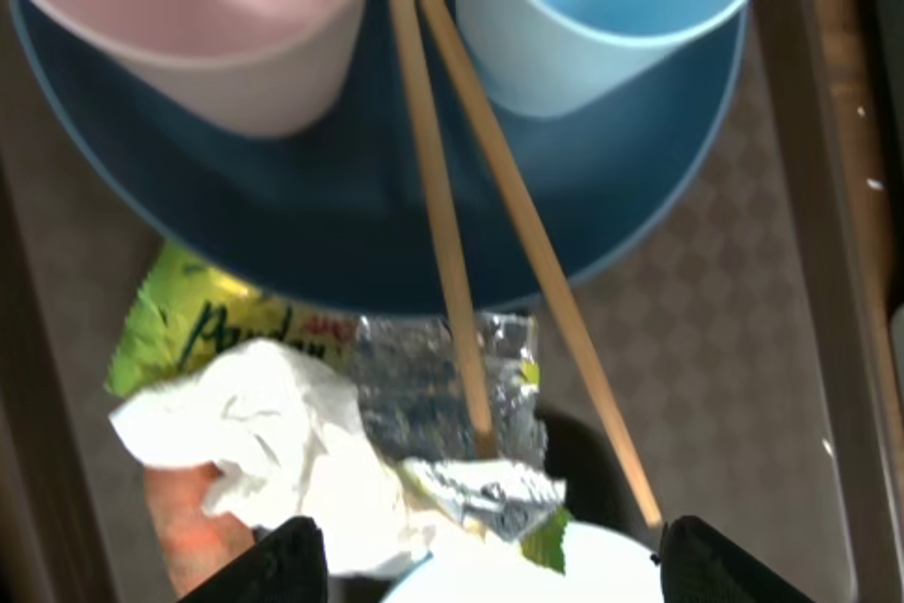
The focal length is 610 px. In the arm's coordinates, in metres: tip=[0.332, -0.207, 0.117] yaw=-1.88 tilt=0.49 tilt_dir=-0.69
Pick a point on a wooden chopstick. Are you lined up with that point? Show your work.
Wooden chopstick: pixel (475, 101)
Where the gripper would land: (442, 472)
Gap right in the image ≈ 0.011 m
Gap up in the image ≈ 0.101 m
Image right, in the arm's axes = (cos(yaw), sin(yaw)) = (cos(-1.88), sin(-1.88)) = (-0.304, -0.953)
Image up, in the arm's axes = (-sin(yaw), cos(yaw)) = (0.953, -0.304)
Move = gap right * image right + gap up * image up = 0.011 * (-0.304, -0.953) + 0.101 * (0.953, -0.304) = (0.093, -0.041) m
Target = tip + move = (0.332, -0.207) + (0.093, -0.041) = (0.425, -0.248) m
Distance to move = sqrt(0.093^2 + (-0.041)^2) = 0.102 m
Lined up (within 0.02 m)? 0.102 >= 0.02, so no
